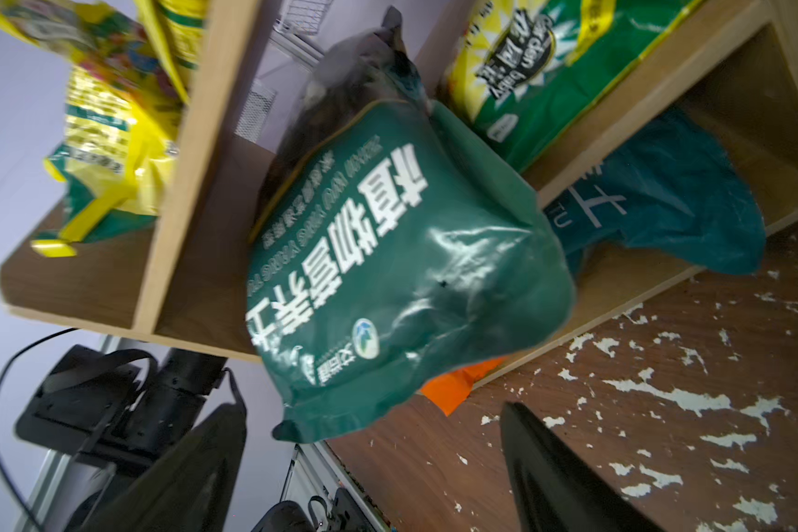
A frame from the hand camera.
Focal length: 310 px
* **gap fingertips the large teal soil bag at (665, 195):** 219 millimetres.
